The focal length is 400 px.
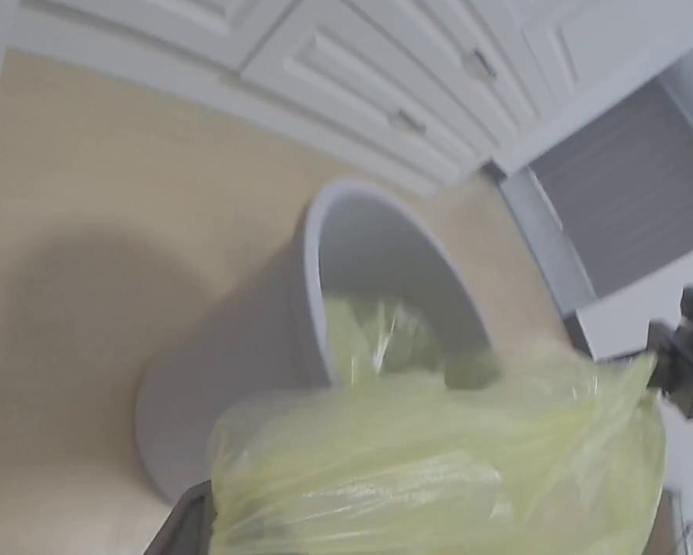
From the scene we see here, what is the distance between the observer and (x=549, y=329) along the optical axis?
1913 millimetres

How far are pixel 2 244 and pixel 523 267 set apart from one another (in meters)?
2.149

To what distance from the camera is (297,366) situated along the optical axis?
0.176 meters

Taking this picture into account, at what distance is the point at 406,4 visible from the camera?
0.553 m

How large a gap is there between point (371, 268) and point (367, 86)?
0.487m

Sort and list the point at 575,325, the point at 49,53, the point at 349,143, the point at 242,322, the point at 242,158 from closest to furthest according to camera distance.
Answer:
the point at 242,322, the point at 49,53, the point at 242,158, the point at 349,143, the point at 575,325

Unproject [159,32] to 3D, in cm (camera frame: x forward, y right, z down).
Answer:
(43.7, -22.4, -32.6)

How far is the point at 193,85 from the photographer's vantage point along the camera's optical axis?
553 mm

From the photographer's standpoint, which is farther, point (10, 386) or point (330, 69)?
point (330, 69)

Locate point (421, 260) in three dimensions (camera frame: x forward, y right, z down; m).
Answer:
(0.338, 0.061, -0.014)

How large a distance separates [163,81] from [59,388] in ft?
1.537

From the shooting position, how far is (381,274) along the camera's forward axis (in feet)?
1.118

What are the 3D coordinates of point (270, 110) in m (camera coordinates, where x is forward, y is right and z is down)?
(0.672, -0.122, -0.294)

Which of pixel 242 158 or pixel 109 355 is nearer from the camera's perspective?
pixel 109 355

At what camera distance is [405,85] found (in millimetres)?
726

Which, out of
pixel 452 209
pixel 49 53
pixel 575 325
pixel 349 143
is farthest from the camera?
pixel 575 325

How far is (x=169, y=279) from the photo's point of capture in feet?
1.312

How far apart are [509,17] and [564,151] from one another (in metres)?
5.400

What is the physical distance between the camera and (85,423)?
0.873 feet

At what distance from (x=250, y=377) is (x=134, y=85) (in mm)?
510

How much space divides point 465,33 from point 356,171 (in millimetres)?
383

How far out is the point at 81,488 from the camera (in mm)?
240
